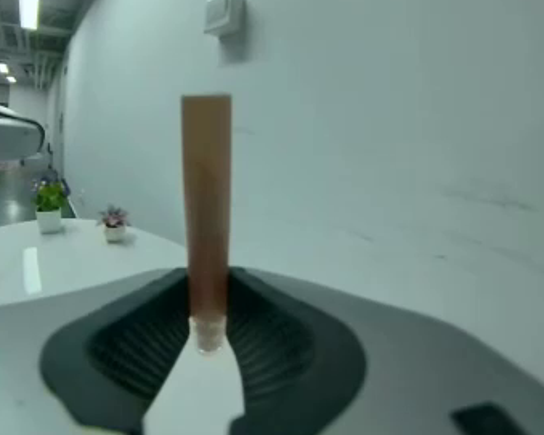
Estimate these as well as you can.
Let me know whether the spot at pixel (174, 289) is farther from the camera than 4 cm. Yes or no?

yes

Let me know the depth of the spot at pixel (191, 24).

49.7 cm

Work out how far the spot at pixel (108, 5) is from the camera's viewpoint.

90.3 cm

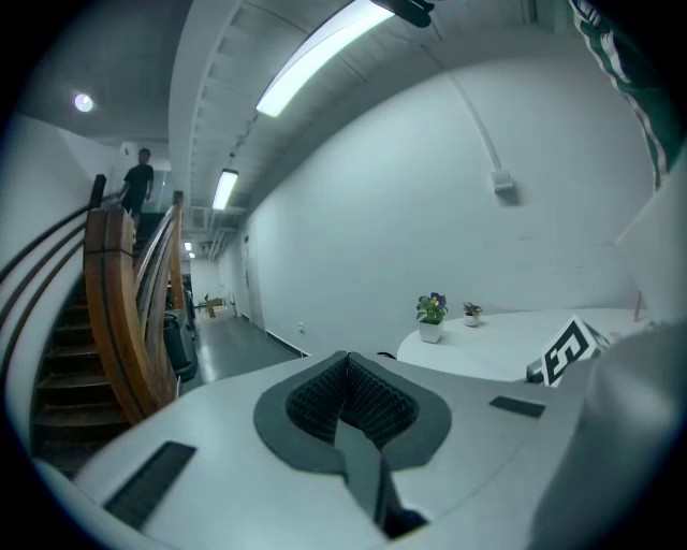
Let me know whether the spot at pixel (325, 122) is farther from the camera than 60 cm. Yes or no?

yes

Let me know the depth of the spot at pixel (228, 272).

460.1 cm

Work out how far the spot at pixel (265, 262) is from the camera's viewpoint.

226.6 cm

